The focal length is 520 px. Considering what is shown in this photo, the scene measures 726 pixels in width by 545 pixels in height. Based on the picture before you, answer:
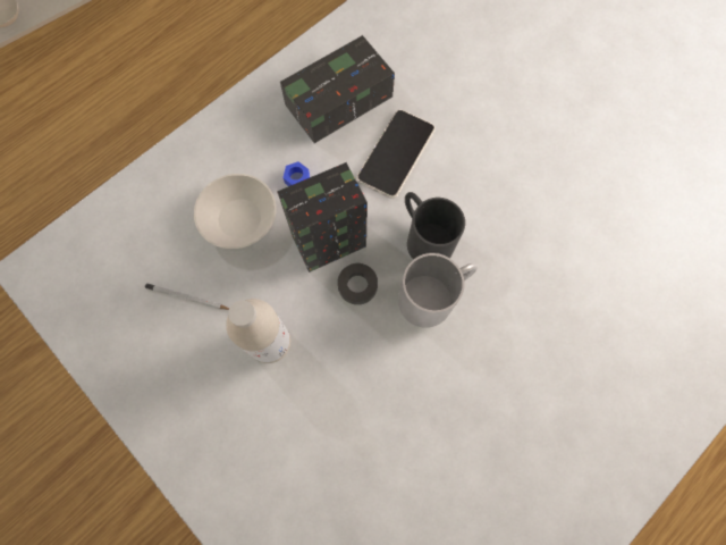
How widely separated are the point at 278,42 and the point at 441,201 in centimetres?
130.0

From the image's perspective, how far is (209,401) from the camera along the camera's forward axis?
2.492 ft

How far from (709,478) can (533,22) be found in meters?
1.235

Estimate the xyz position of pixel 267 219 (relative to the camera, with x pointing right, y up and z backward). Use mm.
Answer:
(-152, 84, -831)

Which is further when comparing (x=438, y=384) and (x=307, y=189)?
(x=438, y=384)

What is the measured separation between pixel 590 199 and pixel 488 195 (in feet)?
0.550

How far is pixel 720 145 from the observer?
89.0 cm

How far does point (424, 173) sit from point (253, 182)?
28.1cm

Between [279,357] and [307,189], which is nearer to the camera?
[307,189]

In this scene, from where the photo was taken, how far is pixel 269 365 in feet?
2.544

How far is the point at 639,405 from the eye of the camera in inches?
29.91

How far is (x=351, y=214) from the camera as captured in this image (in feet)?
2.245

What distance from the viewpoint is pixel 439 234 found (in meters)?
0.835

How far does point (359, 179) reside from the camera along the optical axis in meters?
0.859

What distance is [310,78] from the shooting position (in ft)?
2.791

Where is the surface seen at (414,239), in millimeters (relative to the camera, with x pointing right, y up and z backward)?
(75, 49, -759)

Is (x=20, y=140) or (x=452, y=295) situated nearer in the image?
(x=452, y=295)
